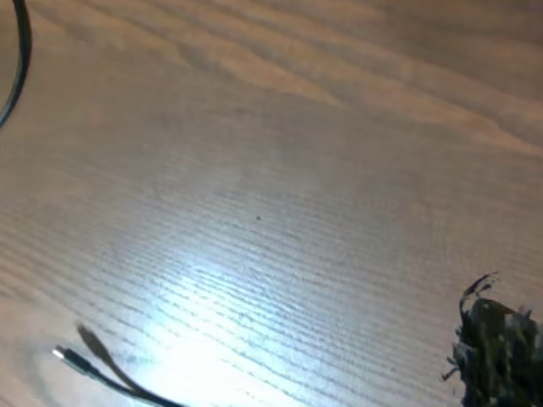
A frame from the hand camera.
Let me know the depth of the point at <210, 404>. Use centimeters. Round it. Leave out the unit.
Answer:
32
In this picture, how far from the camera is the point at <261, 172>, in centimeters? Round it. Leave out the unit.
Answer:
30
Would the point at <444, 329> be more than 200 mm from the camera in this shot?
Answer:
yes
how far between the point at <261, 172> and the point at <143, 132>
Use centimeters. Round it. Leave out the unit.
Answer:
8
